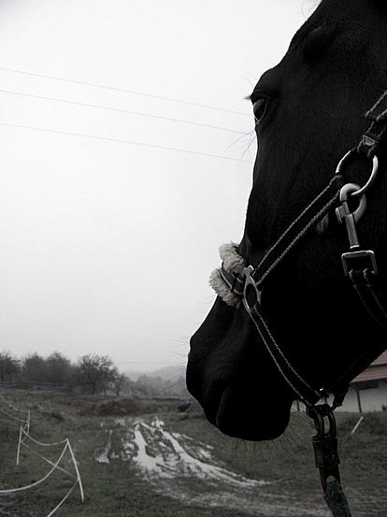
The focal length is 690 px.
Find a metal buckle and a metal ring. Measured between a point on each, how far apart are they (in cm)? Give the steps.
Metal buckle: at (359, 261), depth ~ 82.7 cm
Metal ring: at (370, 177), depth ~ 82.1 cm
Offset in the image plane ~ 10.1 cm
Depth offset = 82.7 - 82.1 = 0.6 cm
Distance = sqrt(offset in the image plane**2 + depth offset**2) = sqrt(10.1**2 + 0.6**2) = 10.1 cm
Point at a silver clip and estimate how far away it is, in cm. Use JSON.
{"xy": [350, 214], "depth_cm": 83.3}
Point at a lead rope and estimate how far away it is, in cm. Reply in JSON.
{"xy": [328, 459], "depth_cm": 101.4}
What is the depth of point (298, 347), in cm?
96.3
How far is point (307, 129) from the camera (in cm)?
91.9
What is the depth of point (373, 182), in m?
0.82
